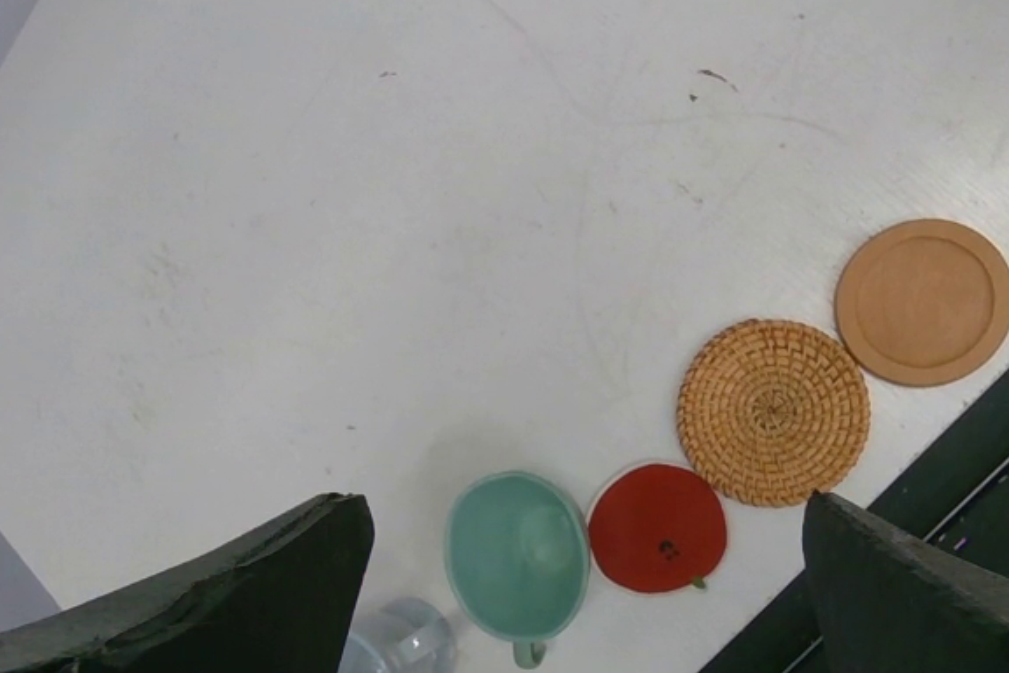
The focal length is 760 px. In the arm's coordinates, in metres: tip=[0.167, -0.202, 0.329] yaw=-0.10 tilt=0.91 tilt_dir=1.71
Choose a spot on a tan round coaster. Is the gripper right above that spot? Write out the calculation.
Tan round coaster: pixel (771, 407)
Spot straight below the gripper: (740, 448)
Gap right in the picture: about 0.018 m
Gap up in the picture: about 0.024 m
Picture right, in the arm's axes = (cos(yaw), sin(yaw)) = (cos(-0.10), sin(-0.10)) = (0.995, -0.100)
Picture up, in the arm's axes = (-sin(yaw), cos(yaw)) = (0.100, 0.995)
Move = gap right * picture right + gap up * picture up = 0.018 * (0.995, -0.100) + 0.024 * (0.100, 0.995) = (0.020, 0.022) m
Target = tip + move = (0.167, -0.202) + (0.020, 0.022) = (0.187, -0.180) m
Distance to move = sqrt(0.020^2 + 0.022^2) = 0.030 m
Lined up (within 0.02 m)? 0.030 >= 0.02, so no
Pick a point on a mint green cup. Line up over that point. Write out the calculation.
Mint green cup: pixel (519, 535)
Spot straight below the gripper: (740, 448)
Gap right in the picture: about -0.135 m
Gap up in the picture: about -0.056 m
Picture right, in the arm's axes = (cos(yaw), sin(yaw)) = (cos(-0.10), sin(-0.10)) = (0.995, -0.100)
Picture up, in the arm's axes = (-sin(yaw), cos(yaw)) = (0.100, 0.995)
Move = gap right * picture right + gap up * picture up = -0.135 * (0.995, -0.100) + (-0.056) * (0.100, 0.995) = (-0.140, -0.042) m
Target = tip + move = (0.167, -0.202) + (-0.140, -0.042) = (0.027, -0.244) m
Distance to move = sqrt((-0.140)^2 + (-0.042)^2) = 0.146 m
Lined up already (within 0.02 m)? 0.146 >= 0.02, so no
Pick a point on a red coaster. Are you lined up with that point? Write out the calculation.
Red coaster: pixel (657, 526)
Spot straight below the gripper: (740, 448)
Gap right in the picture: about -0.049 m
Gap up in the picture: about -0.048 m
Picture right, in the arm's axes = (cos(yaw), sin(yaw)) = (cos(-0.10), sin(-0.10)) = (0.995, -0.100)
Picture up, in the arm's axes = (-sin(yaw), cos(yaw)) = (0.100, 0.995)
Move = gap right * picture right + gap up * picture up = -0.049 * (0.995, -0.100) + (-0.048) * (0.100, 0.995) = (-0.054, -0.043) m
Target = tip + move = (0.167, -0.202) + (-0.054, -0.043) = (0.113, -0.245) m
Distance to move = sqrt((-0.054)^2 + (-0.043)^2) = 0.069 m
Lined up (within 0.02 m)? 0.069 >= 0.02, so no
